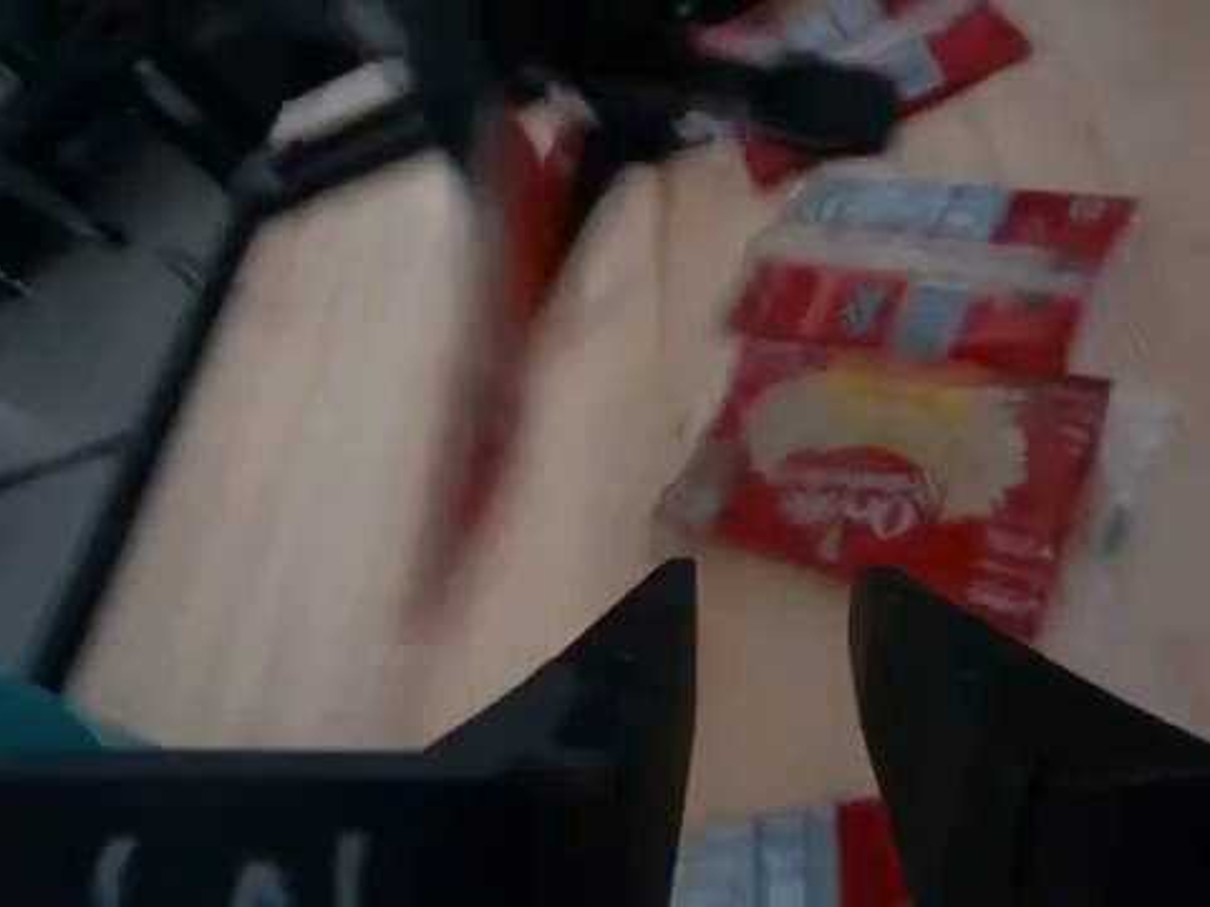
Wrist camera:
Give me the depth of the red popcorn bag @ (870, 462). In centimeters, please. 31.4 cm
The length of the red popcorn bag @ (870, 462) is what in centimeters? 15.0 cm
